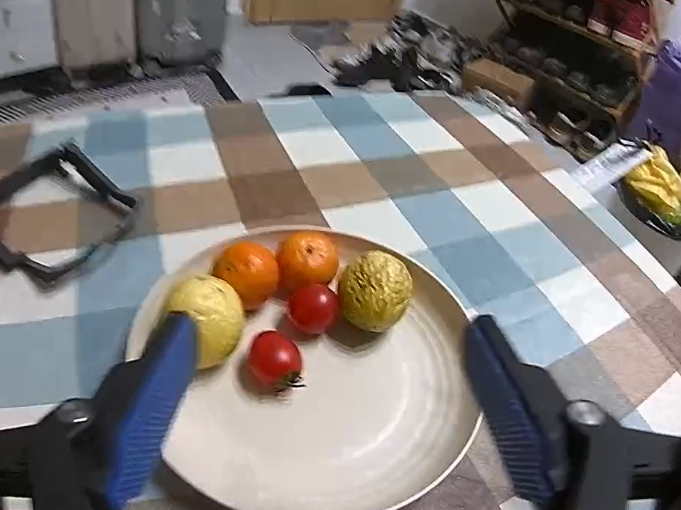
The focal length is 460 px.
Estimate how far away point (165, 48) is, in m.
1.543
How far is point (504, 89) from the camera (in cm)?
146.3
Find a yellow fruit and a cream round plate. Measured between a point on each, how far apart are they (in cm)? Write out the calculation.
Yellow fruit: pixel (211, 300), depth ≈ 22.4 cm
Cream round plate: pixel (381, 419), depth ≈ 23.0 cm
Gap across the image ≈ 11.2 cm
Depth gap = 23.0 - 22.4 = 0.6 cm
Straight-line distance = √(gap across the image² + depth gap²) = √(11.2² + 0.6²) = 11.2 cm
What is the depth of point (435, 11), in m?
2.324
